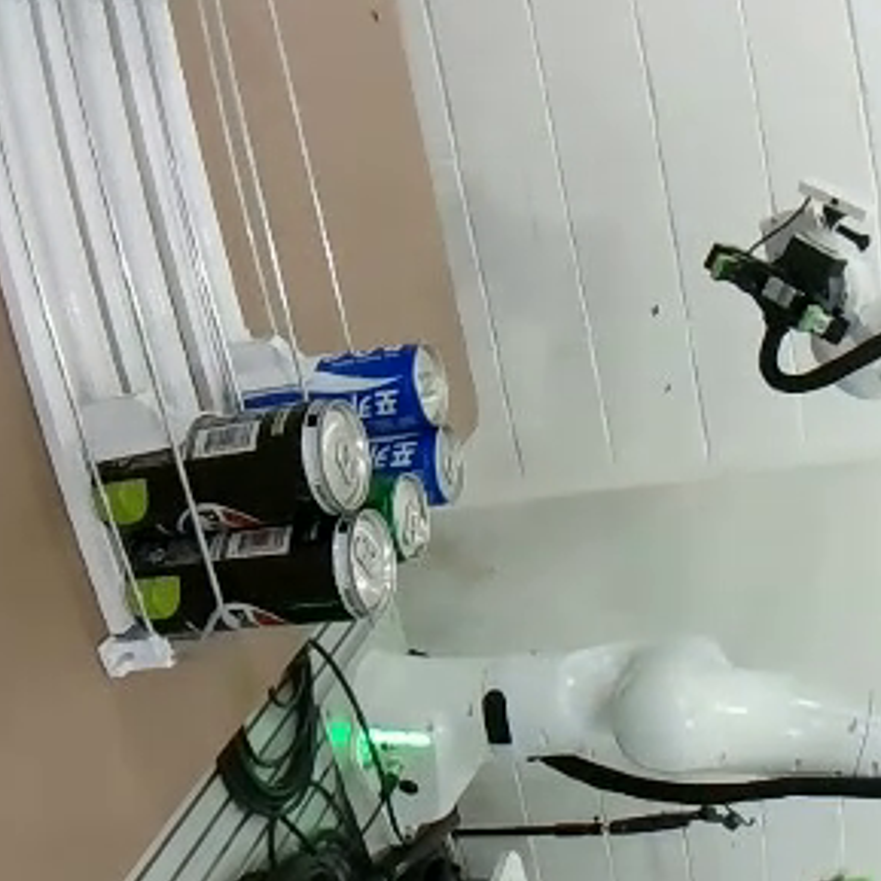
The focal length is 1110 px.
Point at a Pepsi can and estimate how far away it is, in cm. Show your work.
Pixel: (391, 385)
Endpoints: (238, 386), (445, 391)
Size in pixels = √((445 − 238)² + (391 − 386)²) = 207 px
Real size ≈ 13.1 cm
Distance = focal length × real size / size in pixels = 1110 × 13.1 / 207 = 70.2 cm
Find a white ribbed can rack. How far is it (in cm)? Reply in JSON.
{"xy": [68, 35], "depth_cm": 51.8}
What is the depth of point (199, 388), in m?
0.649
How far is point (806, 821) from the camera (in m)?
2.480
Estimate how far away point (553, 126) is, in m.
1.945
